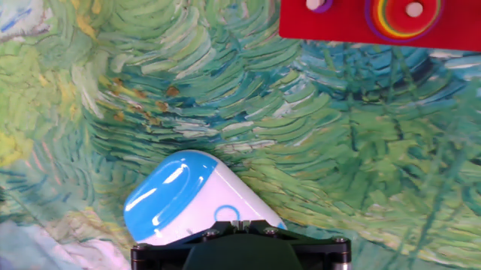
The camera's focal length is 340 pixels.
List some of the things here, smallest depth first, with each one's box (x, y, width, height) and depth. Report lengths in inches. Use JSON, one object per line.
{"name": "red wooden puzzle board", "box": [280, 0, 201, 51], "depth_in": 9.8}
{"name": "blue and white plastic object", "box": [124, 150, 162, 95], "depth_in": 13.8}

